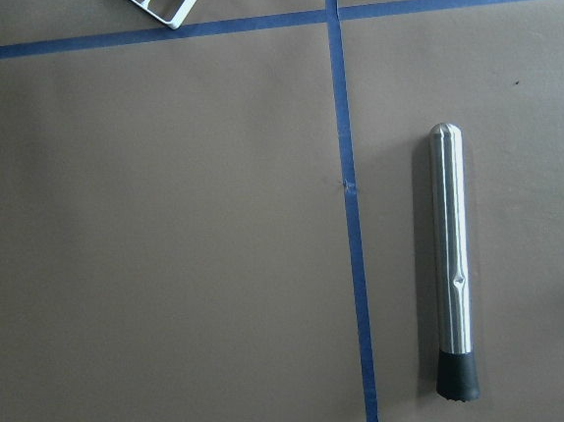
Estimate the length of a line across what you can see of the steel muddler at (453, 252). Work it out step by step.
Physical span ~ 20.7 cm
Edge pixels: (450, 123), (458, 400)
Apparent span = sqrt((458 - 450)**2 + (400 - 123)**2) = 277 px
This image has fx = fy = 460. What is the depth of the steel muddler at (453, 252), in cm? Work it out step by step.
Distance = focal length * physical span / apparent span = 460 * 20.7 / 277 = 34.4 cm
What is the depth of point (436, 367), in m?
0.37
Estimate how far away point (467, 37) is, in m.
0.35
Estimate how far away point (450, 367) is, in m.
0.34
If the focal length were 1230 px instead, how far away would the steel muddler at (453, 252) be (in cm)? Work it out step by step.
Distance = focal length * physical span / apparent span = 1230 * 20.7 / 277 = 91.9 cm
